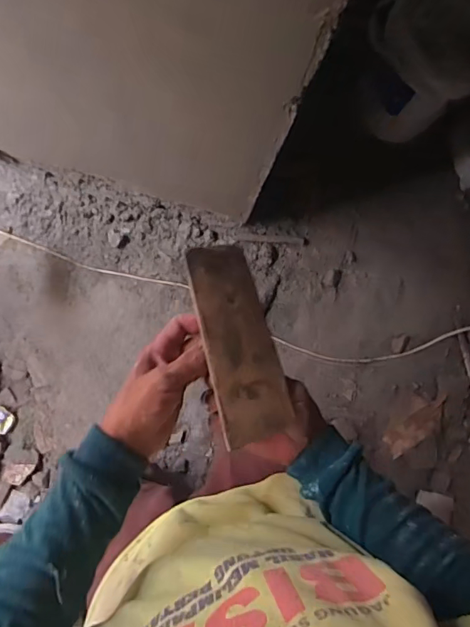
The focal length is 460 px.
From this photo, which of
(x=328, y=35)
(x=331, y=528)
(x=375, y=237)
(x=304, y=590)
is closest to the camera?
(x=304, y=590)

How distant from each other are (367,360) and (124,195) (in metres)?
0.90

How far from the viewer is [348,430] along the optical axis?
1438 mm

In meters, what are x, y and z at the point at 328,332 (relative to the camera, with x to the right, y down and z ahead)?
(0.298, 0.066, 1.477)

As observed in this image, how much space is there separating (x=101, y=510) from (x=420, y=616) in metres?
0.27

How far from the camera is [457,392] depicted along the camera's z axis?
4.790 feet

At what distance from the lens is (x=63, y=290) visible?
1452mm

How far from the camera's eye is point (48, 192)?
1439 mm

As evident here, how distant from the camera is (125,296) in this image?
4.688 ft

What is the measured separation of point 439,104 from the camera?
1.39 meters

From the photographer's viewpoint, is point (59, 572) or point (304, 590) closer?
point (304, 590)

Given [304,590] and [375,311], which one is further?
[375,311]

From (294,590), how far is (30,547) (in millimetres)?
218

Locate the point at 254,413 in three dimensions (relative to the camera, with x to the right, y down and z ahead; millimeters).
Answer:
(18, 91, 412)

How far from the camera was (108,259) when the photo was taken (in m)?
1.46

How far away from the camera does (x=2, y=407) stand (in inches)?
54.04

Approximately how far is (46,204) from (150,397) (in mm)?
1228

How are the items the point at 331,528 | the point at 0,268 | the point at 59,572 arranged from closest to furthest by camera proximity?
the point at 59,572
the point at 331,528
the point at 0,268

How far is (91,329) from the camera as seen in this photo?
1431 millimetres

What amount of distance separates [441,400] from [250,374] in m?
1.23

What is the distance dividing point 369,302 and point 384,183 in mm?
414

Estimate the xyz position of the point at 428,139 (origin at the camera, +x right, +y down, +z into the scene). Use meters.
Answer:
(0.598, -0.530, 1.475)

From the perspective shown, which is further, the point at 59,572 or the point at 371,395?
the point at 371,395
